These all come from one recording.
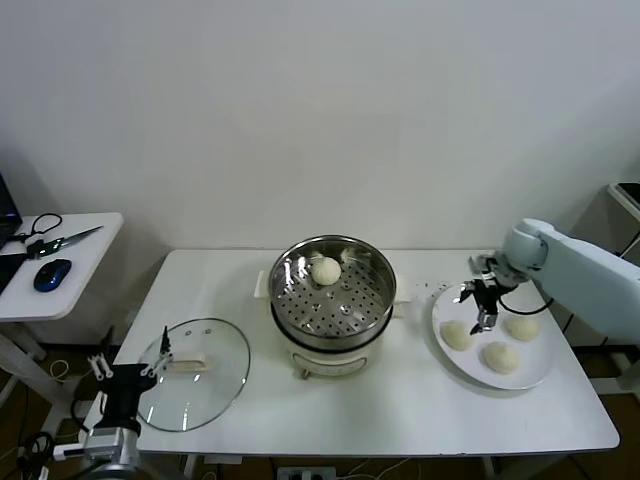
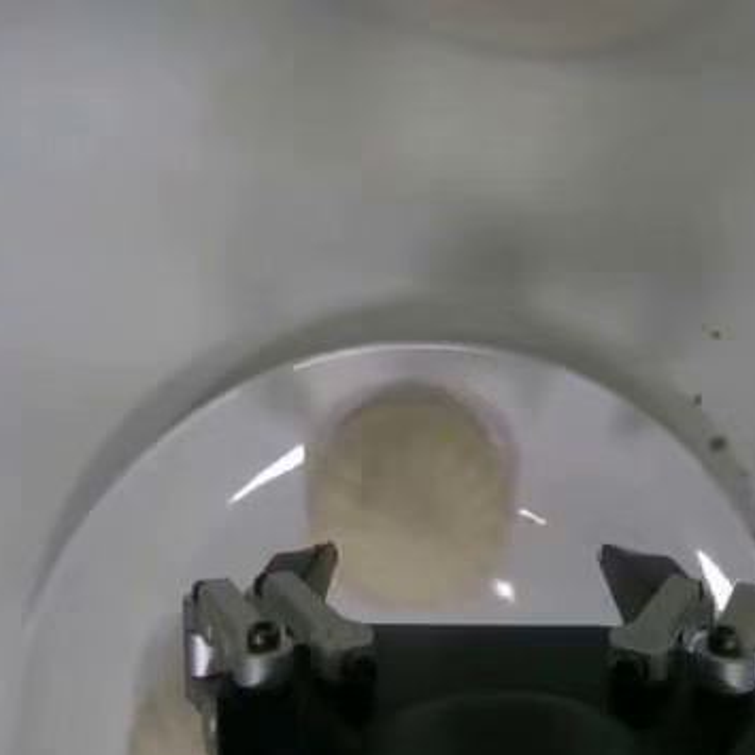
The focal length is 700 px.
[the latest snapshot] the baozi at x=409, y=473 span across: 0.08 metres.
